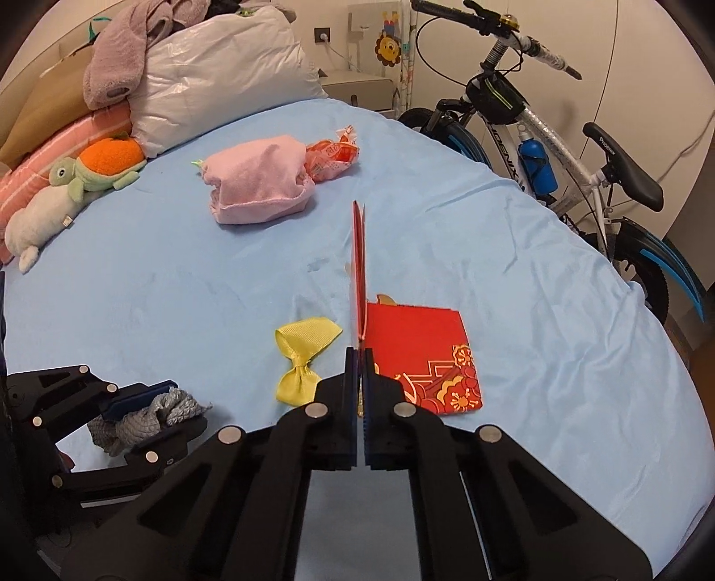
In camera coordinates, the yellow ribbon bow seen at (x=304, y=358) has a depth of 19 centimetres.
The distance from the camera to the surface at (x=360, y=126) exceeds that to the orange-red wrapper seen at (x=333, y=157) by 15 centimetres.
The Euclidean distance from the bicycle seen at (x=536, y=134) to the orange-red wrapper seen at (x=333, y=157) measures 55 centimetres.
Measured from the camera, the bicycle seen at (x=536, y=134) sits behind the pink cloth pouch seen at (x=259, y=183) by 25 centimetres.
Relative to the surface at (x=234, y=234), the surface at (x=544, y=90) is further back by 30 centimetres.
Measured from the camera, the closer of the surface at (x=153, y=406) and the surface at (x=273, y=417) is the surface at (x=153, y=406).
The surface at (x=234, y=386) lies at roughly 18 centimetres from the camera.
Along the camera's viewing axis, the surface at (x=422, y=349) is 17 centimetres out.
